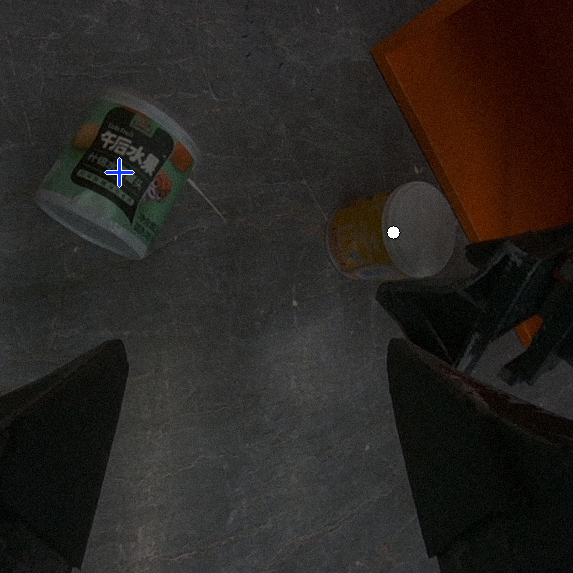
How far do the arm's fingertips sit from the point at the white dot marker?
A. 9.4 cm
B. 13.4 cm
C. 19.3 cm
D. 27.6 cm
C
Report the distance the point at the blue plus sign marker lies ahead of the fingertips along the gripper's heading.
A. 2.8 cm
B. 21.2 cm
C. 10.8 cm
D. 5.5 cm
C
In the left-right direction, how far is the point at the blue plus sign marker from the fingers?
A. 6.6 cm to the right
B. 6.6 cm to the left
B
